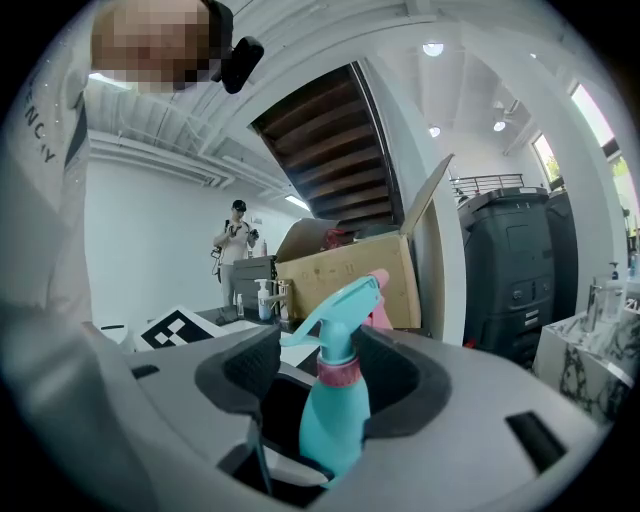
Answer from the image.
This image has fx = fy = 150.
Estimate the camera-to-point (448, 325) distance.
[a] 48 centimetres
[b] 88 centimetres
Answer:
[a] 48 centimetres
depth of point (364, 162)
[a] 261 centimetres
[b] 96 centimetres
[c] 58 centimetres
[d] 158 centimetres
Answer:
[d] 158 centimetres
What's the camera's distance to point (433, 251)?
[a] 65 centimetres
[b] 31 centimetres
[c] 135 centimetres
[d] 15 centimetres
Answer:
[a] 65 centimetres
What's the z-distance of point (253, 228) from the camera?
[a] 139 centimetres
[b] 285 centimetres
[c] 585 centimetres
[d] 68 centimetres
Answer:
[b] 285 centimetres
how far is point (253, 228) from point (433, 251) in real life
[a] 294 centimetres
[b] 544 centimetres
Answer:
[a] 294 centimetres
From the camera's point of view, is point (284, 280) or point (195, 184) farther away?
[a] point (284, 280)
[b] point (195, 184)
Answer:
[b] point (195, 184)
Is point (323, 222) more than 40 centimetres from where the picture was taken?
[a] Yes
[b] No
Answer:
[a] Yes
